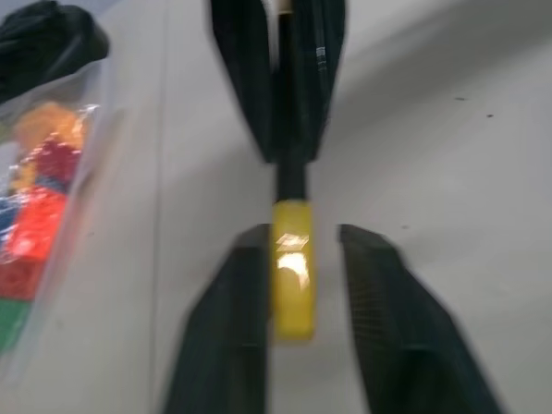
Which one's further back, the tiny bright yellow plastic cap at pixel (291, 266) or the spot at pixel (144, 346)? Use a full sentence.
Of the tiny bright yellow plastic cap at pixel (291, 266) and the spot at pixel (144, 346), the more remote from the camera is the spot at pixel (144, 346).

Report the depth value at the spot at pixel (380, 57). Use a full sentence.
From the viewpoint of this photo, the spot at pixel (380, 57) is 22.9 centimetres away.

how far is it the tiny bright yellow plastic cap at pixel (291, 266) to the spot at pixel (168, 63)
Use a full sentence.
The spot at pixel (168, 63) lies at a distance from the tiny bright yellow plastic cap at pixel (291, 266) of about 34.0 centimetres.

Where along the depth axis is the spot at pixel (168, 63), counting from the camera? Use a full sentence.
The distance from the camera to the spot at pixel (168, 63) is 36.9 centimetres.

